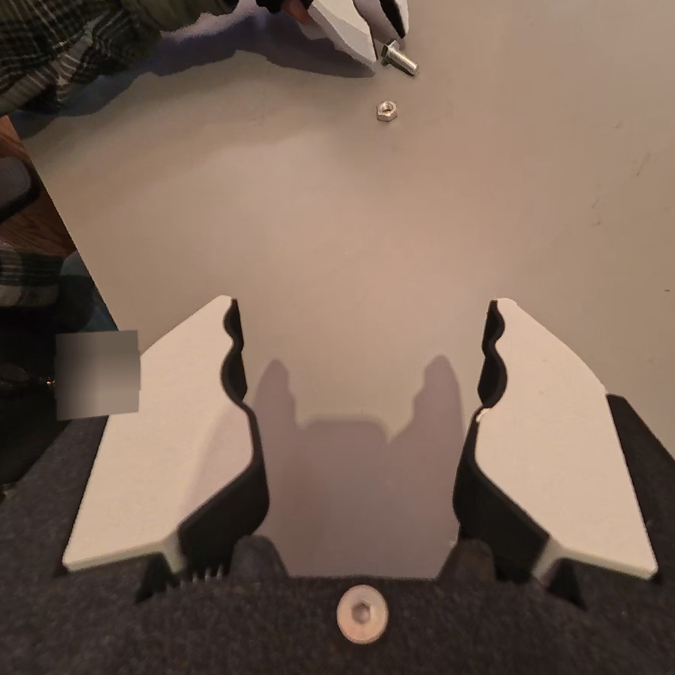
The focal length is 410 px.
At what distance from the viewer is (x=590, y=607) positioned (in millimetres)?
52

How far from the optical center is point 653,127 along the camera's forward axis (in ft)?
0.790

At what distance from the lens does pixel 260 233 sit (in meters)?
0.282

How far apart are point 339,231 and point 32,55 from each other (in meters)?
0.267

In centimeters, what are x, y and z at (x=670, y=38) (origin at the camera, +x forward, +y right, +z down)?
(25.9, 22.6, -20.3)

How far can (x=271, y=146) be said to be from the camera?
0.306m

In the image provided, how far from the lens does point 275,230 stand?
281 mm

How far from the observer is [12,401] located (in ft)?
0.953

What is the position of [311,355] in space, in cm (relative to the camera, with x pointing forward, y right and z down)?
(24.5, -1.4, 1.0)

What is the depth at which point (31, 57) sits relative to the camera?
1.037ft

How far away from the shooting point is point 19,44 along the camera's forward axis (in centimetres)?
30.8

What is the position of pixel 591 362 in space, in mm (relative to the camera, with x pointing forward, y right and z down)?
(207, 134, 12)

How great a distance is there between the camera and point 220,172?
309 millimetres
